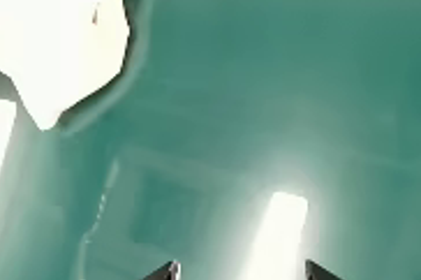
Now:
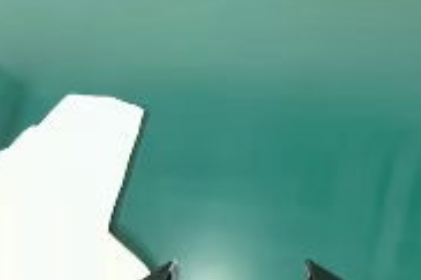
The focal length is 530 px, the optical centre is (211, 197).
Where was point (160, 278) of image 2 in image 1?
on the gripper
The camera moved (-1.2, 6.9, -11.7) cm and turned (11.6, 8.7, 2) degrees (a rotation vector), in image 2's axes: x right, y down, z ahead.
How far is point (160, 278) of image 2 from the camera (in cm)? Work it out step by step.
In image 1: it moves with the camera, so can't triangulate
Depth ≈ 15.1 cm
